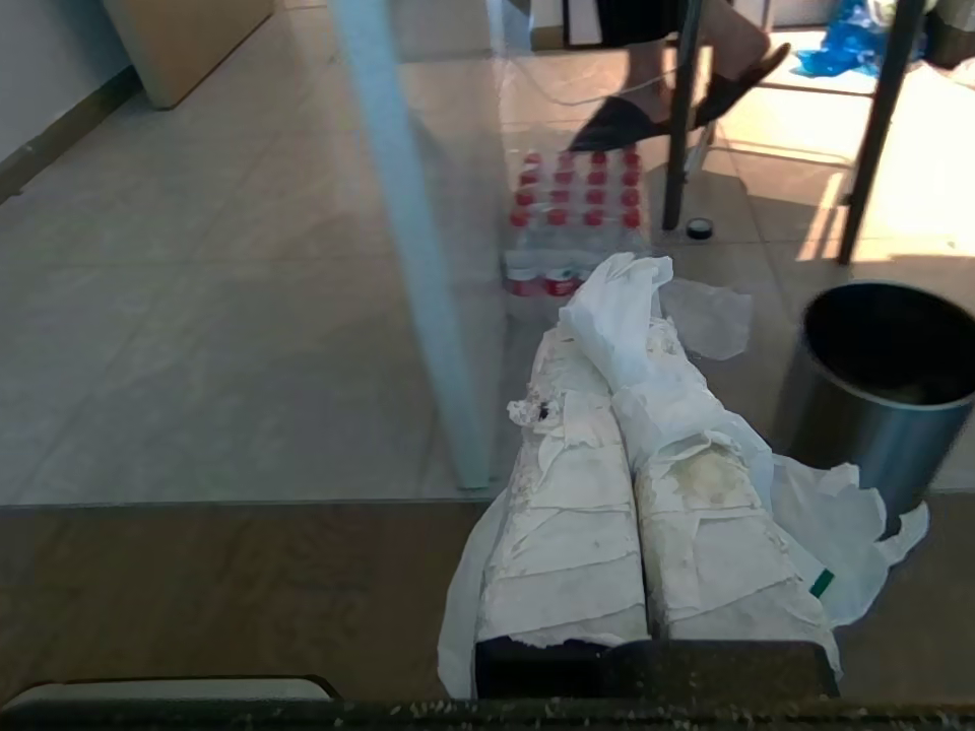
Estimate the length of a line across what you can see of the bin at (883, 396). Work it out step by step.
Actual span ≈ 18.0 cm
Edge pixels: (796, 345), (955, 438)
Apparent span = √((955 − 796)² + (438 − 345)²) = 184 px
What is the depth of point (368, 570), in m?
0.87
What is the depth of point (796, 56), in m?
2.05
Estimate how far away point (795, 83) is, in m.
1.92
